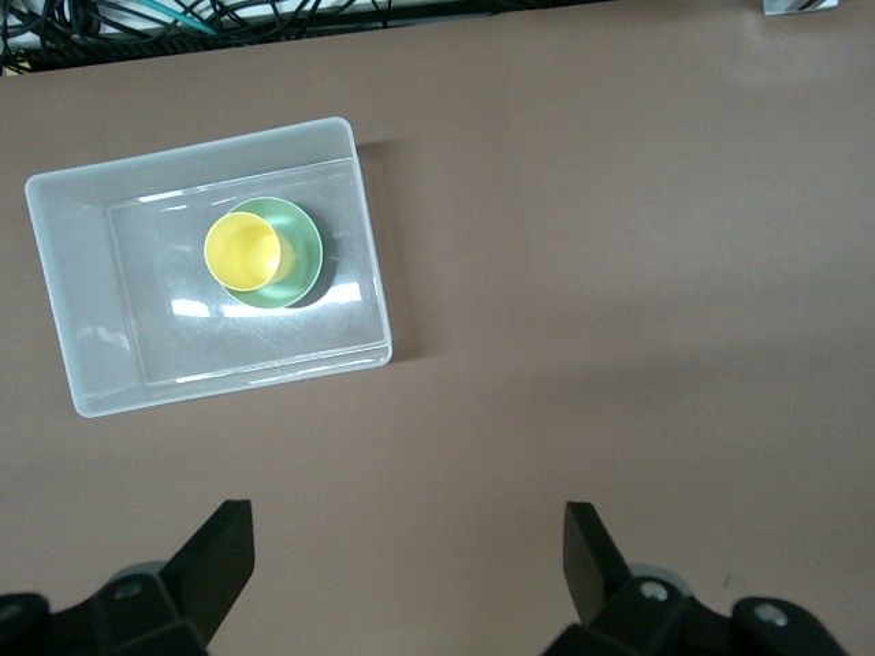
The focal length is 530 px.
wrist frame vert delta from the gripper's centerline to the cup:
up by 108 mm
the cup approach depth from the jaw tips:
390 mm
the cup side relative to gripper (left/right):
left
